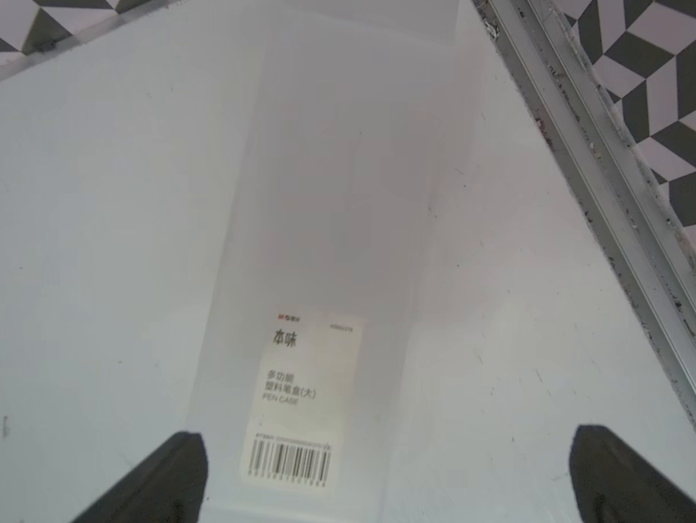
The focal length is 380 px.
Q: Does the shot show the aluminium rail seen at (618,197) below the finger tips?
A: No.
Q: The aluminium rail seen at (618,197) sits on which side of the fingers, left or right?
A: Right, judging by the image.
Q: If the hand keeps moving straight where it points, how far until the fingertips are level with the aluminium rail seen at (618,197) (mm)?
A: I'd say 155 mm.
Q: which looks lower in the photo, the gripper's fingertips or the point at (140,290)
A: The gripper's fingertips are lower in the photo.
